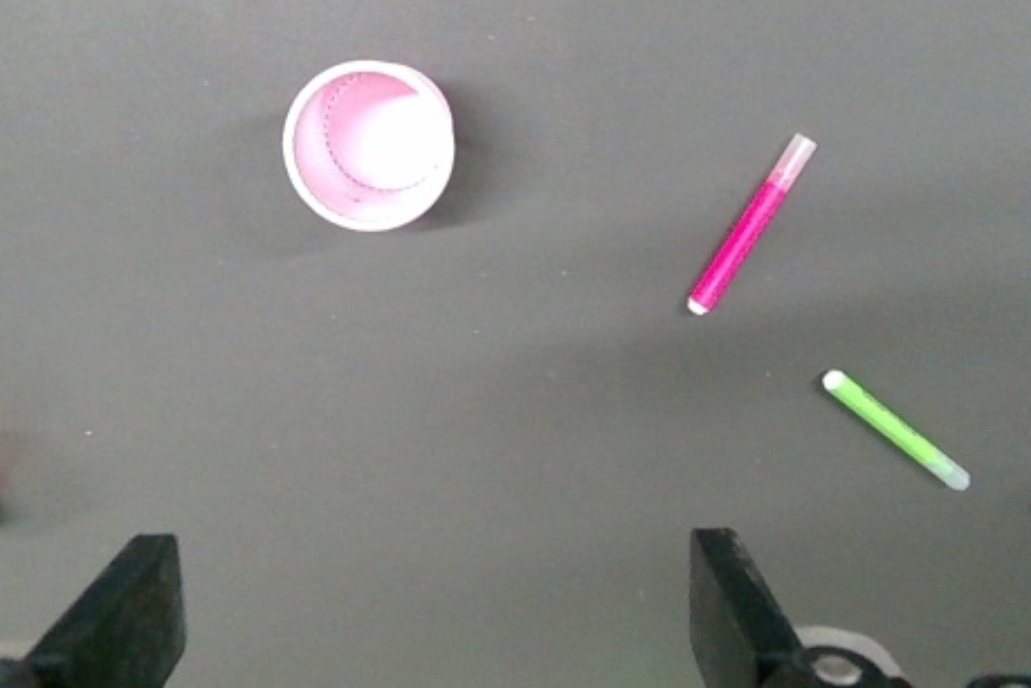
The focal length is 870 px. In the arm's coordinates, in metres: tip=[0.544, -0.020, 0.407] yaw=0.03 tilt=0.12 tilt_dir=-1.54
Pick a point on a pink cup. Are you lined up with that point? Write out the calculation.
Pink cup: pixel (367, 147)
Spot straight below the gripper: (478, 222)
Offset right in the image ≈ -0.068 m
Offset up in the image ≈ 0.051 m
Image right, in the arm's axes = (cos(yaw), sin(yaw)) = (cos(0.03), sin(0.03)) = (1.000, 0.030)
Image up, in the arm's axes = (-sin(yaw), cos(yaw)) = (-0.030, 1.000)
Move = offset right × image right + offset up × image up = -0.068 × (1.000, 0.030) + 0.051 × (-0.030, 1.000) = (-0.070, 0.049) m
Goal = tip + move = (0.544, -0.020) + (-0.070, 0.049) = (0.474, 0.029) m
Distance to move = √((-0.070)² + 0.049²) = 0.085 m
Lined up (within 0.02 m)? 0.085 ≥ 0.02, so no
